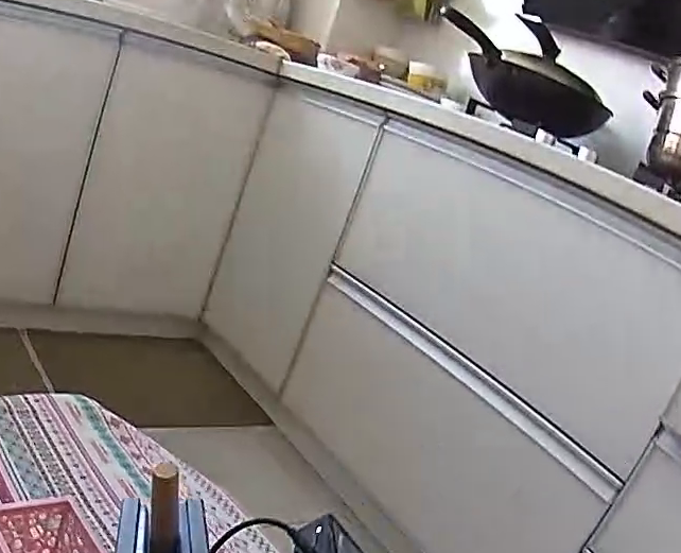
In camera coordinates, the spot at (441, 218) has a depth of 1150 mm.
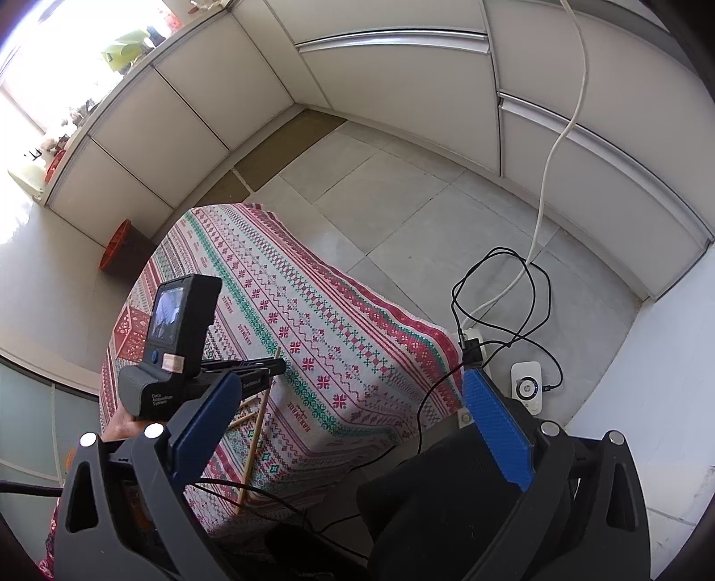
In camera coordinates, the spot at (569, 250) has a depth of 462 mm.
